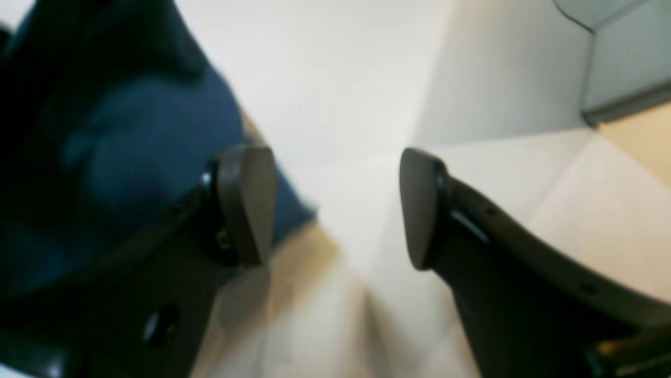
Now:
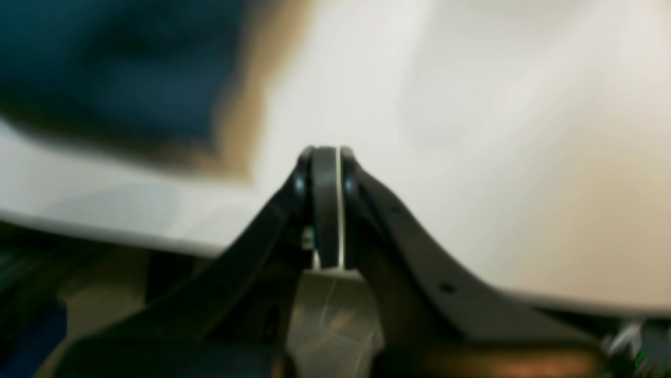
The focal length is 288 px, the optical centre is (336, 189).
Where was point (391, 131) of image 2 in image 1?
[353, 356]
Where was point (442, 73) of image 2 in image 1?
[397, 299]
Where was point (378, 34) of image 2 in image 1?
[337, 275]
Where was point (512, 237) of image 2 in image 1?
out of view
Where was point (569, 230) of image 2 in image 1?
out of view
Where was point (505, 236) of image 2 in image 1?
out of view
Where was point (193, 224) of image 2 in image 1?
out of view
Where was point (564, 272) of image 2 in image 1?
out of view
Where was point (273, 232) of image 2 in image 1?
on the gripper
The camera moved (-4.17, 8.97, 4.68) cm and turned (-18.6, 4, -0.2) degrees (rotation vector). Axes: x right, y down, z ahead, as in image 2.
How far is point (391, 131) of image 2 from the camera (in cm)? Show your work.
Match in image 1: (353, 356)
Lens distortion: small
Corrected for the turn = (353, 356) rotated by (18.6, -4, 0.2) degrees = (332, 247)
Parallax in y = 247 - 131 = 116 px
Pixels from centre = 247 - 189 = 58 px
Depth = (focal length * move down - pixels from centre * move ahead) / parallax = (288 * 8.97 - 58 * 4.68) / 116 = (2583.36 - 271.44) / 116 = 2311.92 / 116 = 19.9 cm
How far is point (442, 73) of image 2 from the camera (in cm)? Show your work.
Match in image 1: (397, 299)
Lens distortion: small
Corrected for the turn = (397, 299) rotated by (18.6, -4, 0.2) degrees = (373, 200)
Parallax in y = 200 - 73 = 127 px
Pixels from centre = 200 - 189 = 11 px
Depth = (focal length * move down - pixels from centre * move ahead) / parallax = (288 * 8.97 - 11 * 4.68) / 127 = (2583.36 - 51.48) / 127 = 2531.88 / 127 = 19.9 cm
